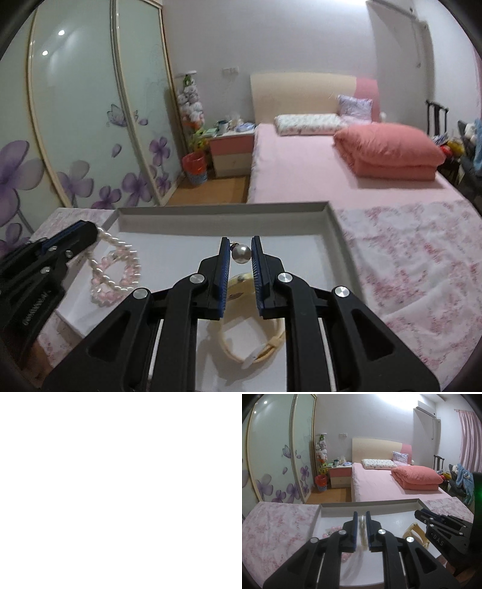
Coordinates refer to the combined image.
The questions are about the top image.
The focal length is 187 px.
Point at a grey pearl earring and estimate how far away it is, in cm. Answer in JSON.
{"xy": [241, 253], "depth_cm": 12.4}
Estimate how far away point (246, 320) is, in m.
0.139
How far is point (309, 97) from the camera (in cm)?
165.4
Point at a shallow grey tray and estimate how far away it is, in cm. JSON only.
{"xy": [222, 208], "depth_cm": 24.0}
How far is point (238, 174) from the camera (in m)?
1.951
